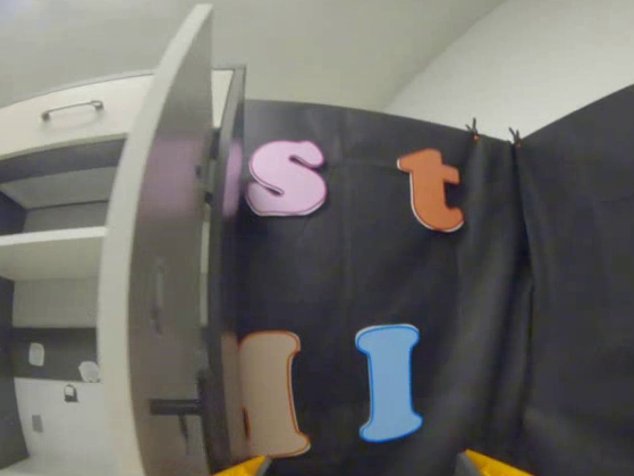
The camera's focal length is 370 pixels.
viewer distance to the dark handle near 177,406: 6.6 inches.
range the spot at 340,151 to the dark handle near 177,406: 34.4 inches.
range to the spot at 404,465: 27.9 inches.
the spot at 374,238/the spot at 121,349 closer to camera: The spot at 121,349.
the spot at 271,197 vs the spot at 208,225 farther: The spot at 271,197.
